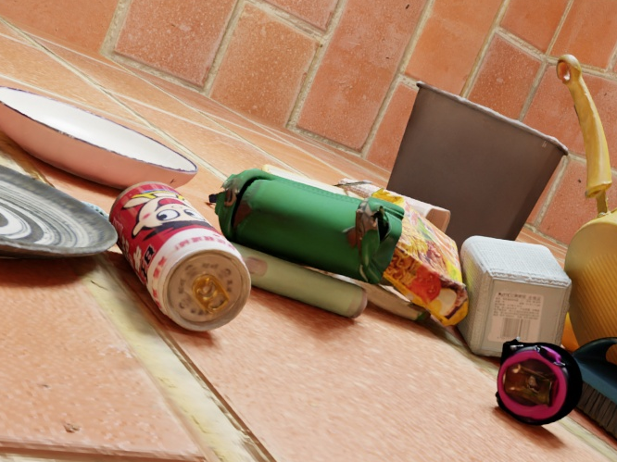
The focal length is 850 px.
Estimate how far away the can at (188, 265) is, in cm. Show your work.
Edge pixels: (116, 198), (235, 317)
Actual size ~ 10.2 cm
Size in the image = sqrt((235 - 116)**2 + (317 - 198)**2) = 168 px
Distance from the camera = focal length * actual size / size in the image = 850 * 10.2 / 168 = 51.6 cm
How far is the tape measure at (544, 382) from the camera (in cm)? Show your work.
Edge pixels: (496, 382), (582, 382)
Actual size ~ 5.9 cm
Size in the image = 582 - 496 = 86 px
Distance from the camera = focal length * actual size / size in the image = 850 * 5.9 / 86 = 58.3 cm
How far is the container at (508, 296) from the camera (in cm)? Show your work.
Edge pixels: (497, 238), (497, 357)
Actual size ~ 10.8 cm
Size in the image = 357 - 238 = 119 px
Distance from the camera = focal length * actual size / size in the image = 850 * 10.8 / 119 = 77.1 cm
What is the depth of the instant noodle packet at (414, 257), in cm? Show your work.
Edge pixels: (378, 189), (455, 324)
Actual size ~ 14.2 cm
Size in the image = sqrt((455 - 378)**2 + (324 - 189)**2) = 155 px
Distance from the camera = focal length * actual size / size in the image = 850 * 14.2 / 155 = 77.9 cm
